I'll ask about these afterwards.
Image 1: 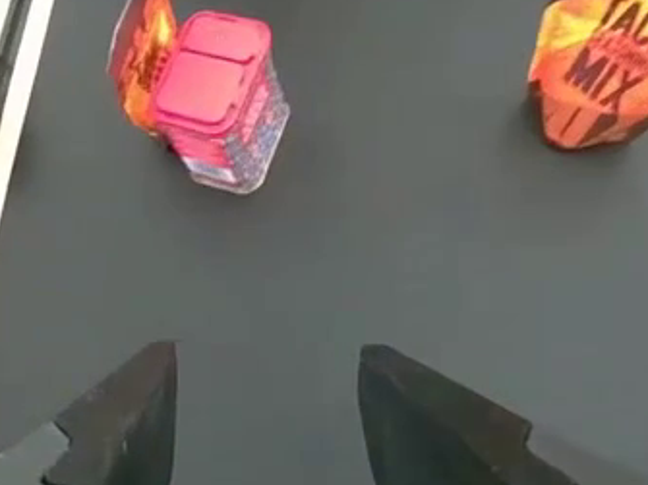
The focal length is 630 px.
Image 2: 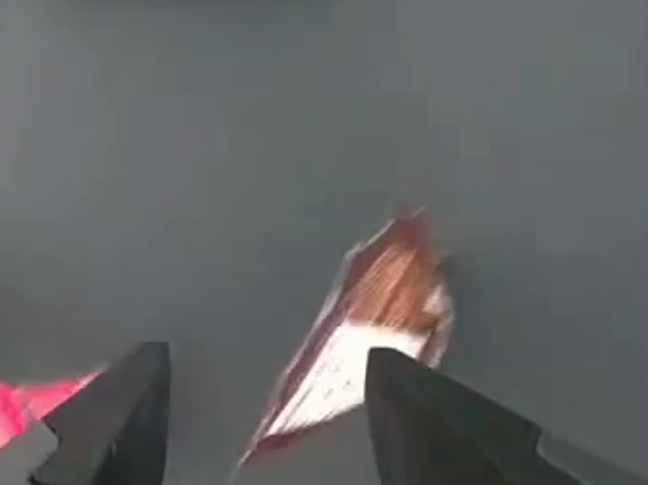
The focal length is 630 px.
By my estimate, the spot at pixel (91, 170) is 12.6 inches from the camera.
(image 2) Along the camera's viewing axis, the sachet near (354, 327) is 6.2 inches out.
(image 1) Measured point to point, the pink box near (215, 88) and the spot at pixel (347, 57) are 4.8 inches apart.
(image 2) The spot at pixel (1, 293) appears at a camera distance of 13.2 inches.
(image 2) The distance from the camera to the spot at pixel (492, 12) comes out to 10.3 inches.
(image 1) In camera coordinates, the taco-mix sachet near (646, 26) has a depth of 12.0 inches.
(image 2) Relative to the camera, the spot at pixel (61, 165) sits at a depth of 12.9 inches.
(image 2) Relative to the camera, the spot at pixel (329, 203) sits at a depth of 10.9 inches.
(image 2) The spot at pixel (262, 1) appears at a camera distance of 11.6 inches.
